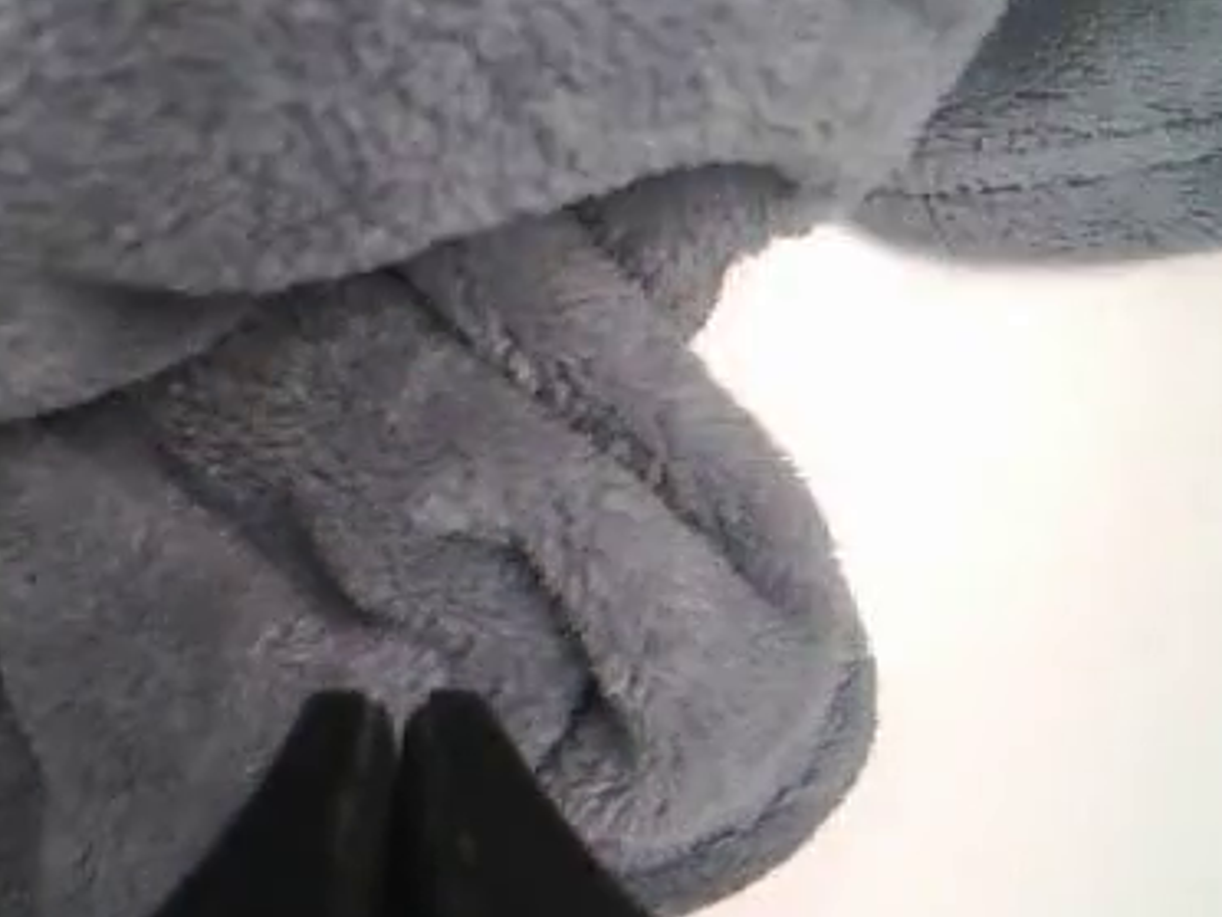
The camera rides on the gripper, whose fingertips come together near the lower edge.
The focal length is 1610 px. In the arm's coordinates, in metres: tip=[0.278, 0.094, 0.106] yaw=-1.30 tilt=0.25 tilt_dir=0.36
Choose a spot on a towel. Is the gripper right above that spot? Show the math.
Towel: at (31, 248)
Going straight down, the gripper lands at: (391, 632)
Gap right in the picture ≈ -0.034 m
Gap up in the picture ≈ 0.048 m
Picture right, in the arm's axes = (cos(yaw), sin(yaw)) = (cos(-1.30), sin(-1.30)) = (0.267, -0.964)
Picture up, in the arm's axes = (-sin(yaw), cos(yaw)) = (0.964, 0.267)
Move = gap right × picture right + gap up × picture up = -0.034 × (0.267, -0.964) + 0.048 × (0.964, 0.267) = (0.037, 0.046) m
Goal = tip + move = (0.278, 0.094) + (0.037, 0.046) = (0.315, 0.140) m
Length of the move = √(0.037² + 0.046²) = 0.059 m
Lined up (within 0.02 m)? 0.059 ≥ 0.02, so no
